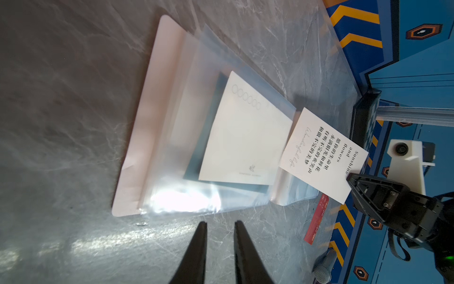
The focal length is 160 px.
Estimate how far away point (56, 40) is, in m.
0.087
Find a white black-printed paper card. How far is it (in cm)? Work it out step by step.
Pixel: (322, 157)
Edges: (307, 183), (338, 131)
Span in the image = sqrt((338 - 307)^2 + (183 - 131)^2) = 61 px
Physical span ≈ 9.5 cm
Depth = focal length * physical span / span in the image = 160 * 9.5 / 61 = 24.9 cm
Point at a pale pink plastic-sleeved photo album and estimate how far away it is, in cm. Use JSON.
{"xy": [147, 128], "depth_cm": 12.5}
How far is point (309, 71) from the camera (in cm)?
27.5
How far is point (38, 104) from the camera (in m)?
0.088
